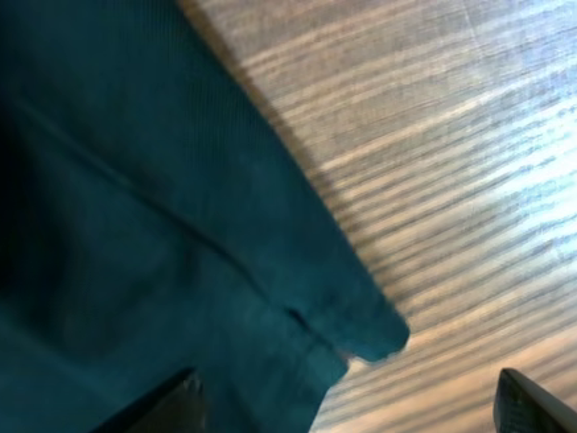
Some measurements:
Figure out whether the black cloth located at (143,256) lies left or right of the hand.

left

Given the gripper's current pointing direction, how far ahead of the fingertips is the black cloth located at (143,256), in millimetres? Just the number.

49

